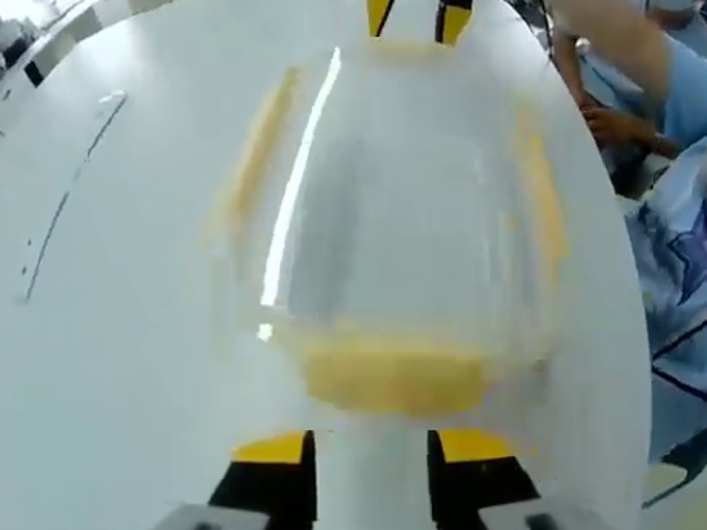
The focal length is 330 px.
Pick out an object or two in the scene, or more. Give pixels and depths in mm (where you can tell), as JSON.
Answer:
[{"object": "white tabletop", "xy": [97, 343], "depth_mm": 187}, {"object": "clear storage box", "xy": [398, 245]}]

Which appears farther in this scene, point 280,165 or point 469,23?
point 469,23

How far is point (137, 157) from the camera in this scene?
261mm

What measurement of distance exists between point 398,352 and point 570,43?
3.271 feet

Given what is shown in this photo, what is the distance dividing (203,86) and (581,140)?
0.408 meters

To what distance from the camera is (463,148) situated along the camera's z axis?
0.788 feet

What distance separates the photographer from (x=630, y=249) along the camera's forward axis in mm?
199

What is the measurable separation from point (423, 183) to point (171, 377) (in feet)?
0.716

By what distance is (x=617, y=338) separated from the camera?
0.170 meters

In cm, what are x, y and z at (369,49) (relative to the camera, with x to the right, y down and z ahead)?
(1.6, -24.5, 30.9)

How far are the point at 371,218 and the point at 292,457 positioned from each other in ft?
0.523

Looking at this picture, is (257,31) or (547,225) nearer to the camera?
(547,225)

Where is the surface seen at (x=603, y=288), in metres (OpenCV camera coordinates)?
(0.183, 0.015, 0.186)

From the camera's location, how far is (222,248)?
0.211 meters

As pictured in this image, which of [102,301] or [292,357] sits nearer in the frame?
[292,357]

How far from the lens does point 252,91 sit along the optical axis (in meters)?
0.284

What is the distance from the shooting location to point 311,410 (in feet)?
0.547

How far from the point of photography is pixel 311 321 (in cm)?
18.8
